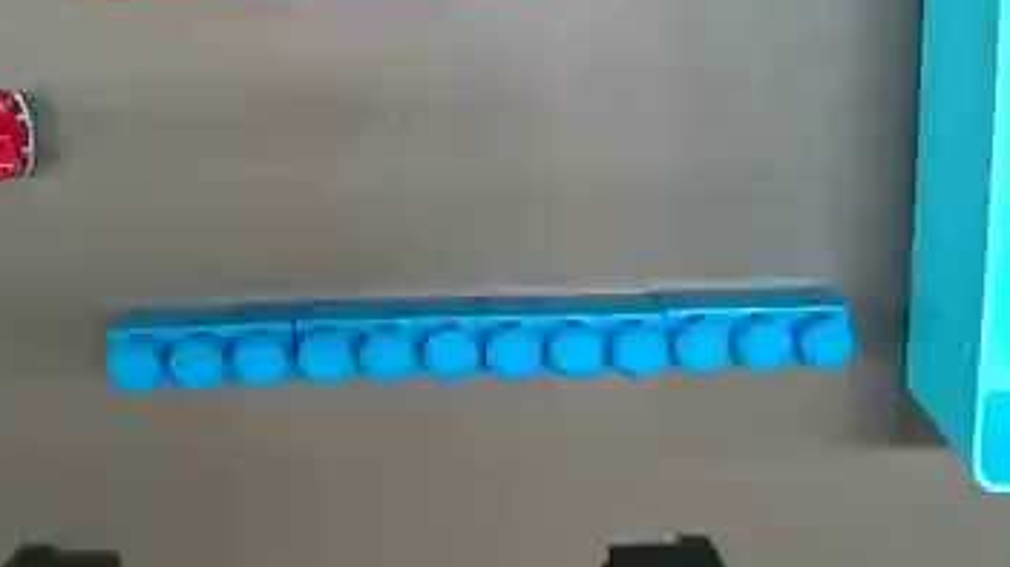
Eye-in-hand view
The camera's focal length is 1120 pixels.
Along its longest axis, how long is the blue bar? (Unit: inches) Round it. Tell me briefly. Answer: 15 inches or so.
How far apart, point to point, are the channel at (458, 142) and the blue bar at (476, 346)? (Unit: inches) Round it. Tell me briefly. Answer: I'd say 4 inches.
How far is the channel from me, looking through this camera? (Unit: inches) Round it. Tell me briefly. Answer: Somewhere near 23 inches.
